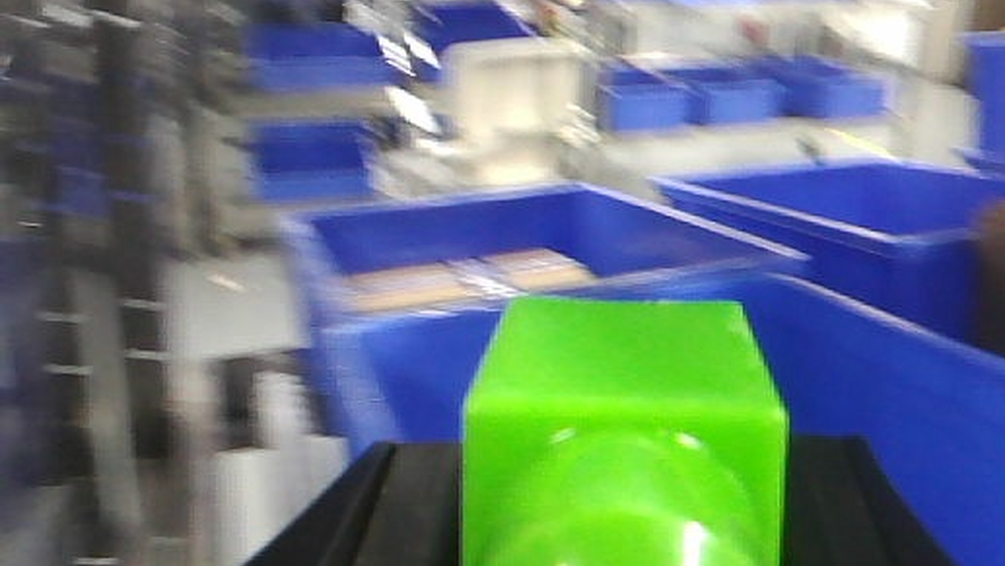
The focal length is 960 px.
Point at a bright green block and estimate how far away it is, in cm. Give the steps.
Position in the image: (624, 448)
Edge pixels: (463, 518), (780, 518)
Apparent size = 780 - 463 = 317 px
True size ≈ 3.2 cm
Distance = focal length · true size / apparent size = 960 · 3.2 / 317 = 9.7 cm
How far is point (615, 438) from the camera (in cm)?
9.5
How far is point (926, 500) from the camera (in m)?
0.56
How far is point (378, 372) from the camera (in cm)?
61.2
